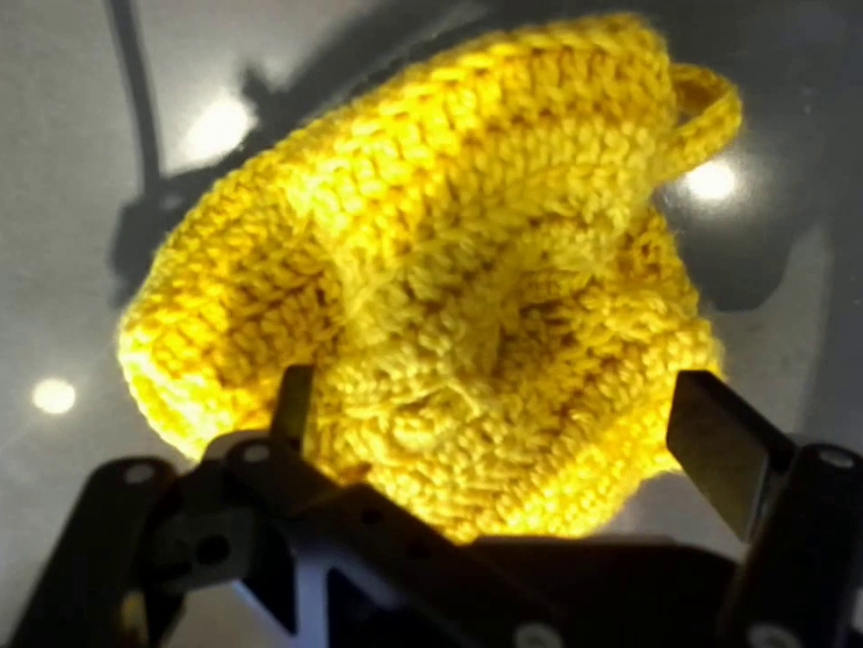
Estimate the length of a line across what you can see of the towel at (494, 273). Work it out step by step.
Actual size ≈ 14.9 cm
Edges: (161, 246), (695, 290)
Size in the image = sqrt((695 - 161)^2 + (290 - 246)^2) = 536 px
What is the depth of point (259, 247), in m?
0.17
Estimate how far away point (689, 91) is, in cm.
17.2
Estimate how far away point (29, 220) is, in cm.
20.4
